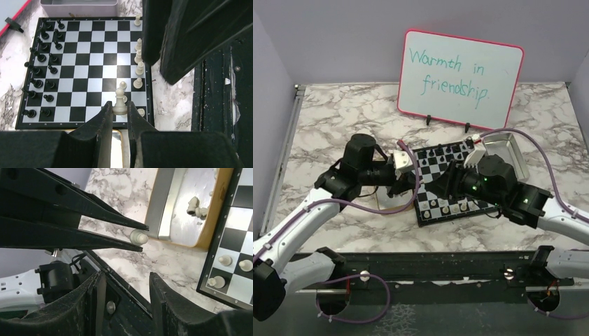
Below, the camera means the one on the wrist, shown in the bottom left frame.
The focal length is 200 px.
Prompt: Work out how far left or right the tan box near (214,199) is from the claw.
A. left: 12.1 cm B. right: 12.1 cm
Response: B.

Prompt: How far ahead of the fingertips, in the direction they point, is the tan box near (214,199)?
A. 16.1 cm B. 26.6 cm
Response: A.

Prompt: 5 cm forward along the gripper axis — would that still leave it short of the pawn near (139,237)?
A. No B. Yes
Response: A.

